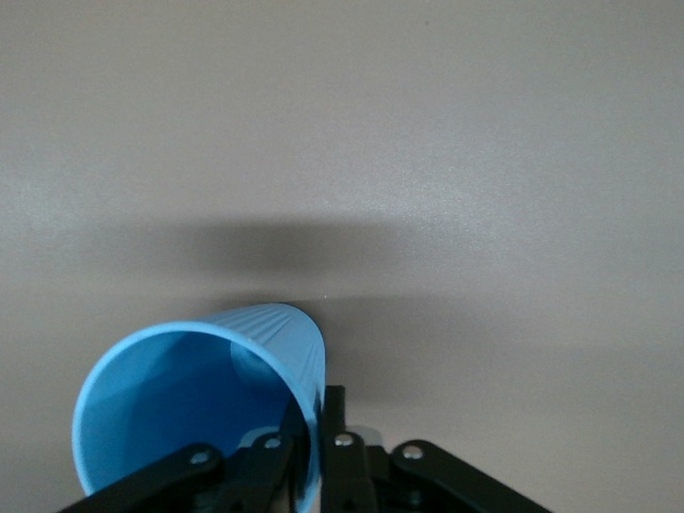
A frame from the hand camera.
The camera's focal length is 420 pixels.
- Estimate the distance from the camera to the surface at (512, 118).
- approx. 222 millimetres
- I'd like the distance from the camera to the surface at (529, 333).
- approx. 232 millimetres
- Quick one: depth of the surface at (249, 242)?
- approx. 234 millimetres
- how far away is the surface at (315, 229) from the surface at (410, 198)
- approx. 55 millimetres
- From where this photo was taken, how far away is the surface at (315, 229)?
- approx. 232 millimetres
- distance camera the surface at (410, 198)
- approx. 228 millimetres
